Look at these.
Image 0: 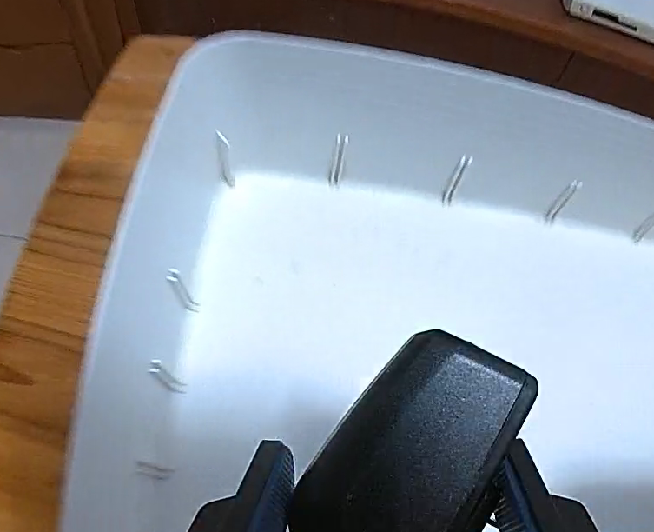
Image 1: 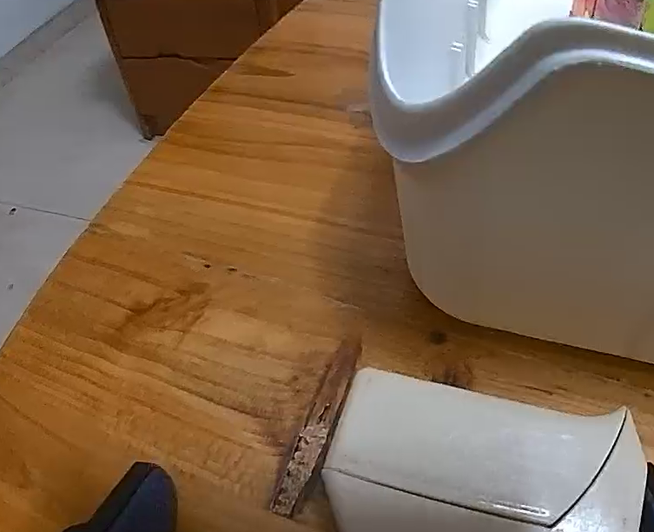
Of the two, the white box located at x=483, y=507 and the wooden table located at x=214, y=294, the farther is the wooden table.
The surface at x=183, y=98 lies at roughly 114 centimeters from the camera.
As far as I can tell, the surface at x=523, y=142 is 7 centimeters from the camera.
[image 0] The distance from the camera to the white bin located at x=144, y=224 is 17 centimeters.
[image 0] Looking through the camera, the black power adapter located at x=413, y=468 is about 10 centimeters away.
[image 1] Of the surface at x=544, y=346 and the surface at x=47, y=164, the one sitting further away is the surface at x=47, y=164.
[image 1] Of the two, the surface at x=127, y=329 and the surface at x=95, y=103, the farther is the surface at x=95, y=103.
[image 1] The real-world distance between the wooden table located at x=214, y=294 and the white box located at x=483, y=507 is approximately 9 centimeters.
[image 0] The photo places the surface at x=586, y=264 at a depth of 26 centimeters.
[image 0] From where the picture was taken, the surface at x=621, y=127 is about 20 centimeters away.
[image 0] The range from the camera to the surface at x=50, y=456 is 20 centimeters.
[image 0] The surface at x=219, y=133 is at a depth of 23 centimeters.
